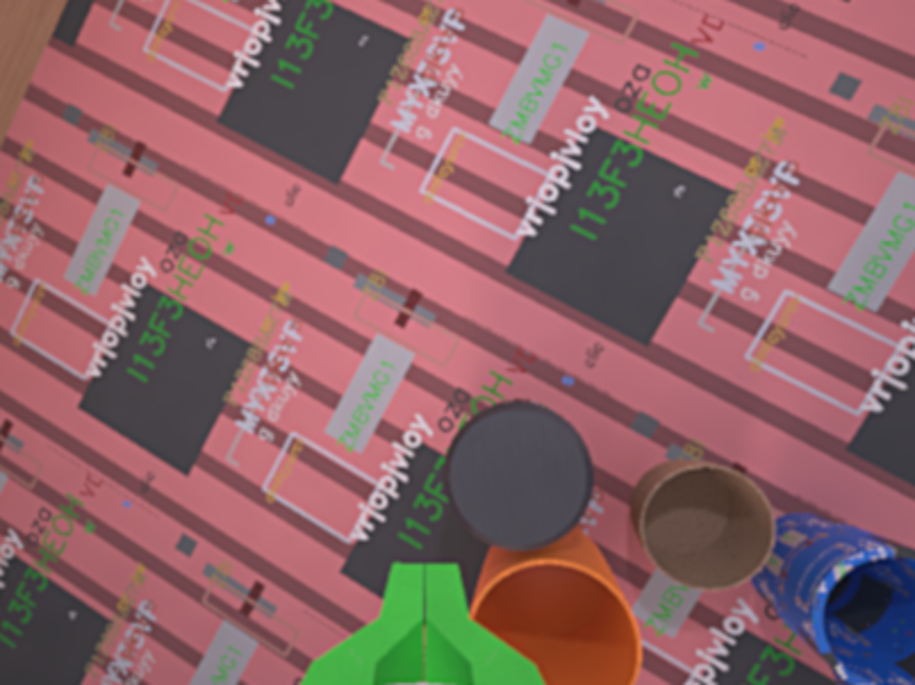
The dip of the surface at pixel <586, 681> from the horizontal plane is 89°.
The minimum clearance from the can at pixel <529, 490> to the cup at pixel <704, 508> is 3.4 cm.
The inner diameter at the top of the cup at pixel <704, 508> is 6.6 cm.
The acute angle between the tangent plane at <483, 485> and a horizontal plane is 0°.
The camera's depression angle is 82°.
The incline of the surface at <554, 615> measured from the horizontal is 0°.
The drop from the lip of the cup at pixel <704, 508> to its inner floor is 5.5 cm.
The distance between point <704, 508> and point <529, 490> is 15.2 cm.
